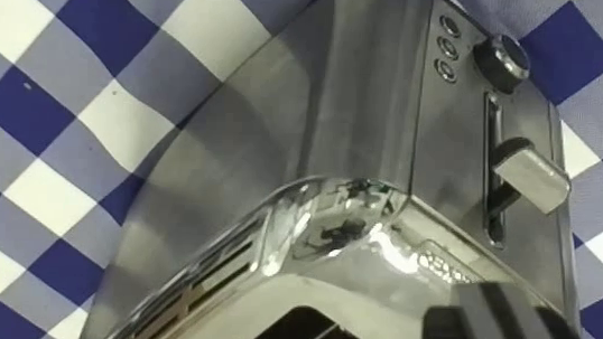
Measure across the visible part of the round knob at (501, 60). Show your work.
True span ≈ 2.5 cm
Endpoints: (485, 40), (520, 83)
Apparent span = √((520 - 485)² + (83 - 40)²) = 55 px
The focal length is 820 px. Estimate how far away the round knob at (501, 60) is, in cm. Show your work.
Depth = focal length × true span / apparent span = 820 × 2.5 / 55 = 37.3 cm
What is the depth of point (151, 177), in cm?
44.4
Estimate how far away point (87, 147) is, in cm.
46.9
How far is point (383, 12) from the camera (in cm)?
34.6
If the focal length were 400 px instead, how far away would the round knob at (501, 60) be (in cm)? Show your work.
Depth = focal length × true span / apparent span = 400 × 2.5 / 55 = 18.2 cm
